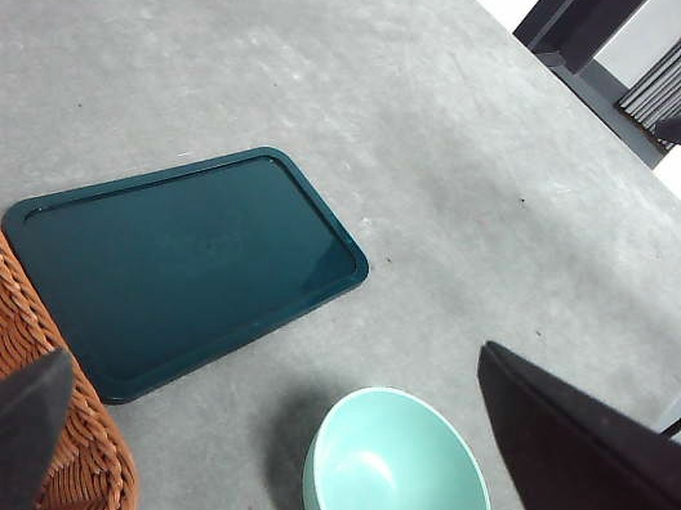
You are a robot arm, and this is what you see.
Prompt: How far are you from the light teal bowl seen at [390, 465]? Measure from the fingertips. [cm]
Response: 33 cm.

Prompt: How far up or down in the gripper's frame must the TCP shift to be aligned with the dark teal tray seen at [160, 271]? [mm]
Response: Down by 117 mm.

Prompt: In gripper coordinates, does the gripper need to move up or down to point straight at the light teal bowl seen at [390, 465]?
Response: Down.

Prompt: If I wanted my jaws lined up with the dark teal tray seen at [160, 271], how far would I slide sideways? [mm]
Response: Left by 89 mm.

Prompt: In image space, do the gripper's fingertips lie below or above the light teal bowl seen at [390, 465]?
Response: Above.

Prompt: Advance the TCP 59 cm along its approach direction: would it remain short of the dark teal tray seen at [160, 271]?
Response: No.

